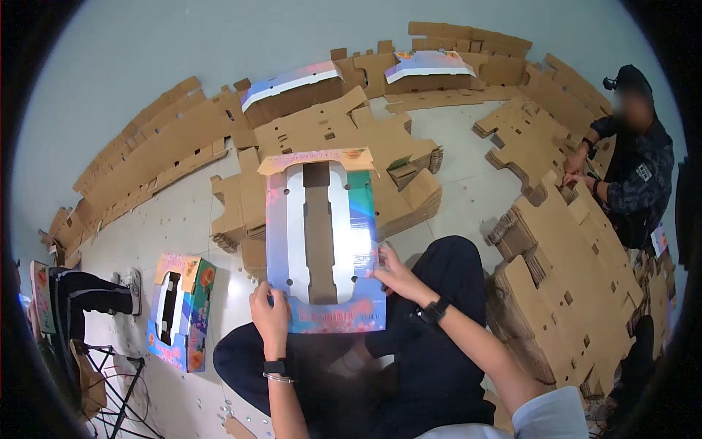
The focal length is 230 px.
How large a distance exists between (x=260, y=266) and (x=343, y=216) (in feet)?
0.91

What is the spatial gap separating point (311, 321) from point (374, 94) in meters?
1.11

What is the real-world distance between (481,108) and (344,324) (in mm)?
1284

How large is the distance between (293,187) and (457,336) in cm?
45.4

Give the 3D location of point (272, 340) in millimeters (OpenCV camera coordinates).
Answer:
(-138, 218, 327)

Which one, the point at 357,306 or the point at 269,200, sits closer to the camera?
the point at 357,306

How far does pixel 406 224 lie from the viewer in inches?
26.16

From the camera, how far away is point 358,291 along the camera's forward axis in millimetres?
423

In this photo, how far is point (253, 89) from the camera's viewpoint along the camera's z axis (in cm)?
82.9

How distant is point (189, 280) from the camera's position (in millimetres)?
569

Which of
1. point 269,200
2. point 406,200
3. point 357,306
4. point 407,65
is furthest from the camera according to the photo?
point 407,65

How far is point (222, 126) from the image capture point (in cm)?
99.1

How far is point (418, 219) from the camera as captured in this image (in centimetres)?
67.4

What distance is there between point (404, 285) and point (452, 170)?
0.58m

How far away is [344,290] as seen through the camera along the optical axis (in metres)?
0.44

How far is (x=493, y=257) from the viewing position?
620mm

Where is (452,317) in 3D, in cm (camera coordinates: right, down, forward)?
(17.4, 17.7, 33.0)

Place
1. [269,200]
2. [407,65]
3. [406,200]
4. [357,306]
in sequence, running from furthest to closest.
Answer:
1. [407,65]
2. [406,200]
3. [269,200]
4. [357,306]

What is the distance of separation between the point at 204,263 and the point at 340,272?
0.49 metres

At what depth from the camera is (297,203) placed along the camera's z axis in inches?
18.84

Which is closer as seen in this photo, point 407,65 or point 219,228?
point 219,228

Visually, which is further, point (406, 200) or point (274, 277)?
point (406, 200)

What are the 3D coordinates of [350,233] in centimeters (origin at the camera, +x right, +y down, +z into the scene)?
(-0.4, 3.9, 47.6)
